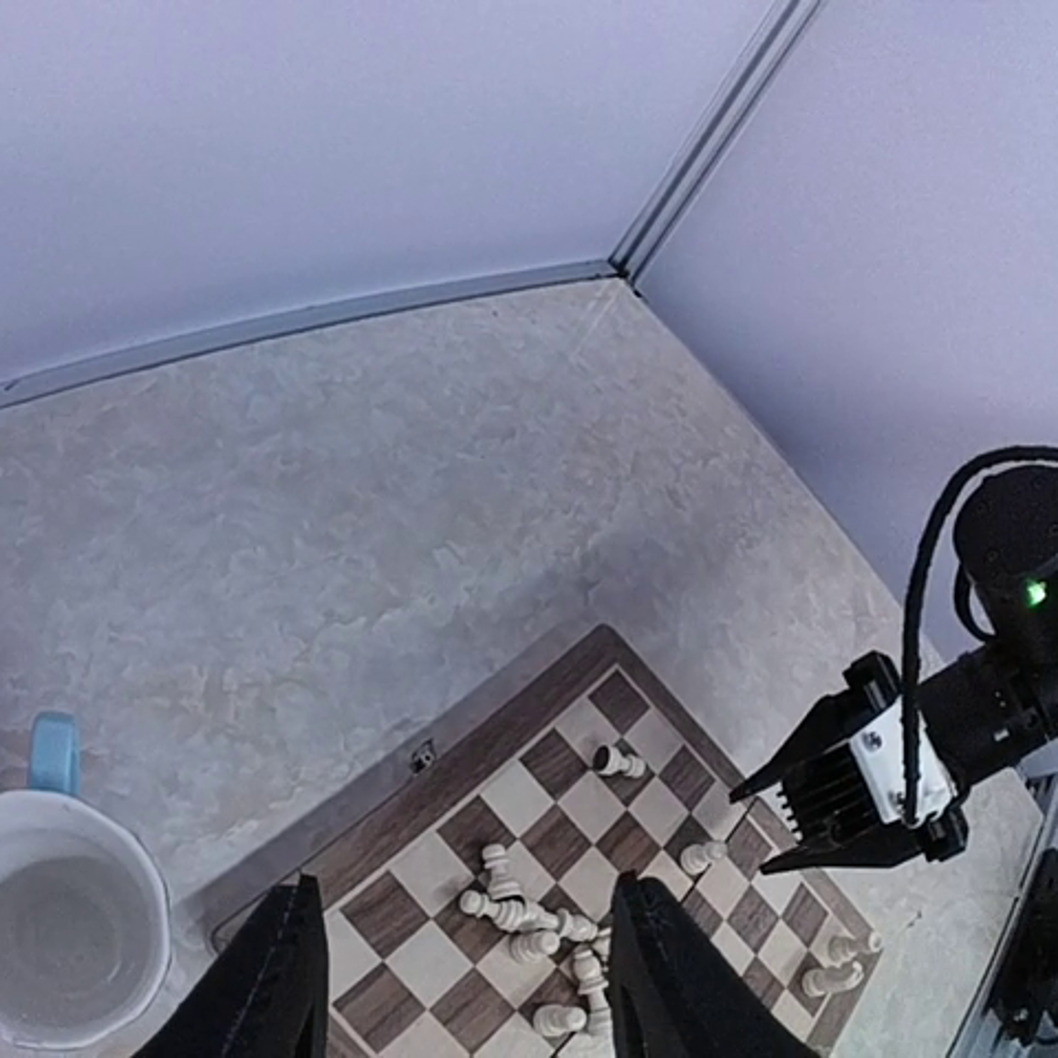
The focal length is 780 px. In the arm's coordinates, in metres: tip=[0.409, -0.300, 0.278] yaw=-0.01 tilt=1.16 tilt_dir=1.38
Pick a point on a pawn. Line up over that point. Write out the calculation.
Pawn: at (609, 761)
Where the gripper would land: (236, 1004)
Error right in the image ~ 0.175 m
Error up in the image ~ 0.129 m
Image right, in the arm's axes = (cos(yaw), sin(yaw)) = (cos(-0.01), sin(-0.01)) = (1.000, -0.010)
Image up, in the arm's axes = (-sin(yaw), cos(yaw)) = (0.010, 1.000)
Move = error right * image right + error up * image up = 0.175 * (1.000, -0.010) + 0.129 * (0.010, 1.000) = (0.176, 0.127) m
Target = tip + move = (0.409, -0.300) + (0.176, 0.127) = (0.585, -0.173) m
Length of the move = sqrt(0.176**2 + 0.127**2) = 0.217 m
Lined up before the move (within 0.02 m)? 0.217 >= 0.02, so no
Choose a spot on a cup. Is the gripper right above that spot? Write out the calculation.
Cup: at (40, 898)
Where the gripper would land: (236, 1004)
Error right in the image ~ -0.088 m
Error up in the image ~ 0.030 m
Image right, in the arm's axes = (cos(yaw), sin(yaw)) = (cos(-0.01), sin(-0.01)) = (1.000, -0.010)
Image up, in the arm's axes = (-sin(yaw), cos(yaw)) = (0.010, 1.000)
Move = error right * image right + error up * image up = -0.088 * (1.000, -0.010) + 0.030 * (0.010, 1.000) = (-0.088, 0.031) m
Target = tip + move = (0.409, -0.300) + (-0.088, 0.031) = (0.321, -0.269) m
Length of the move = sqrt((-0.088)**2 + 0.031**2) = 0.093 m
Lined up (within 0.02 m)? 0.093 >= 0.02, so no
